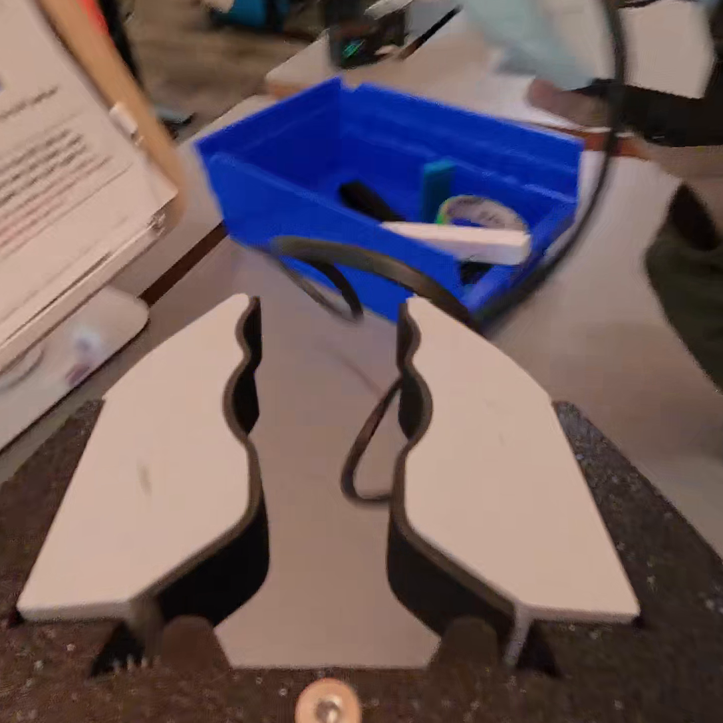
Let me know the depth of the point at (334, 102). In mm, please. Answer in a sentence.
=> Seen from the camera, the point at (334, 102) lies at a depth of 592 millimetres.
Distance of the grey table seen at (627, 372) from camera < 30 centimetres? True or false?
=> False
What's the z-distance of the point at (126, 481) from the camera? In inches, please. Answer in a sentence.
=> The distance from the camera to the point at (126, 481) is 3.0 inches.
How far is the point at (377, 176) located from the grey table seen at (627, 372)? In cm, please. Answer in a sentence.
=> A straight line from the point at (377, 176) to the grey table seen at (627, 372) would be 35.0 centimetres long.
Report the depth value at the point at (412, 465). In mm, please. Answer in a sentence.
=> From the lens, the point at (412, 465) is about 81 millimetres away.
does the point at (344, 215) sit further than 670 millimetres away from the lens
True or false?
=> False
